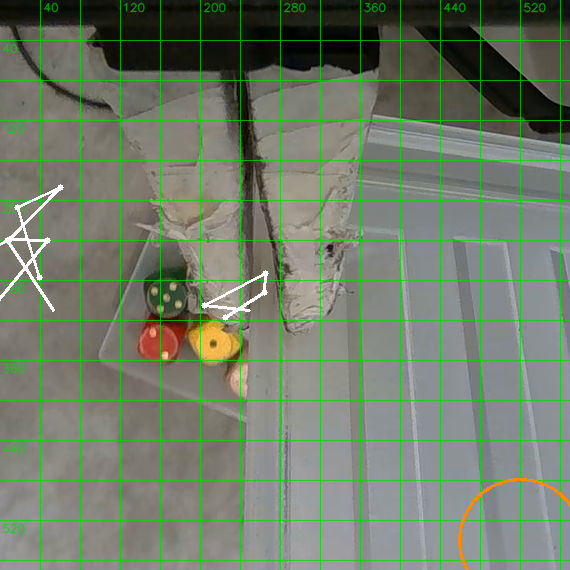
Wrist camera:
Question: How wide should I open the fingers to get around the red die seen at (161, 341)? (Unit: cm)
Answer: 5.0cm

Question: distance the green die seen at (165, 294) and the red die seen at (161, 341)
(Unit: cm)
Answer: 5.8cm

